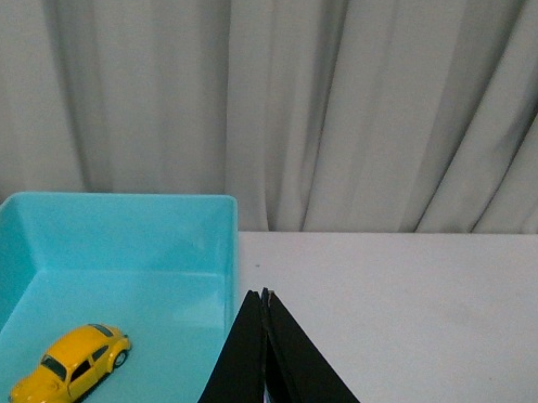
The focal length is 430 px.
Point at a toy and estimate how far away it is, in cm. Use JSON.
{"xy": [91, 350], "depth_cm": 35.4}
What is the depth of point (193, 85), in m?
0.457
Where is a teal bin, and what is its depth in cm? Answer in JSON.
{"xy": [142, 263], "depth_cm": 48.9}
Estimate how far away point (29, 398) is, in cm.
32.4
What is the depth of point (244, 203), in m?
0.541
